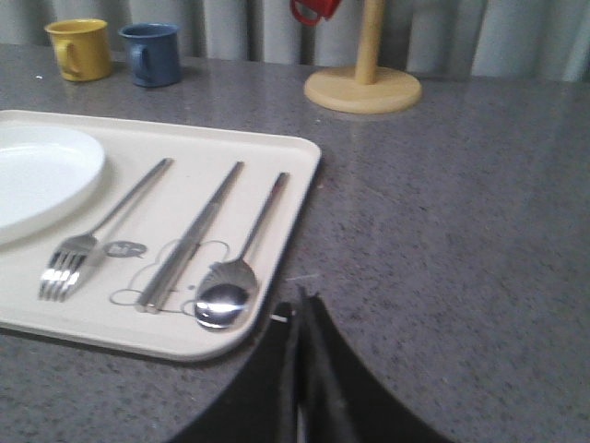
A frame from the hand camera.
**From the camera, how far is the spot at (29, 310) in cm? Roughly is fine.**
28 cm.

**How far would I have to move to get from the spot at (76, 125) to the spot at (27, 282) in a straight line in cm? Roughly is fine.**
24 cm.

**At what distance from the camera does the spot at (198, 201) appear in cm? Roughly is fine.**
37 cm.

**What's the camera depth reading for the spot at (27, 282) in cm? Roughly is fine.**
30 cm.

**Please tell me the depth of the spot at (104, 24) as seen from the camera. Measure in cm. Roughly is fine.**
62 cm.

